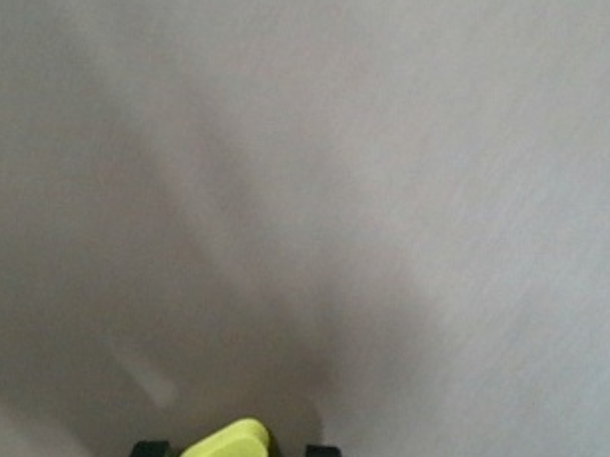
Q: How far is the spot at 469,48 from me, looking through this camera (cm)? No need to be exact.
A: 14 cm
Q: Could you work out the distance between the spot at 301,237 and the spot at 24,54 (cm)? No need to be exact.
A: 6 cm
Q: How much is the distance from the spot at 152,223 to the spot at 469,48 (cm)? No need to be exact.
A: 7 cm
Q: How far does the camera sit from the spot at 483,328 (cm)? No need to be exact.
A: 16 cm
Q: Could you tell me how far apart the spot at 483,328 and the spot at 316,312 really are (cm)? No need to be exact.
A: 3 cm
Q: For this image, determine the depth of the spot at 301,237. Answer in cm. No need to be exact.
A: 15 cm
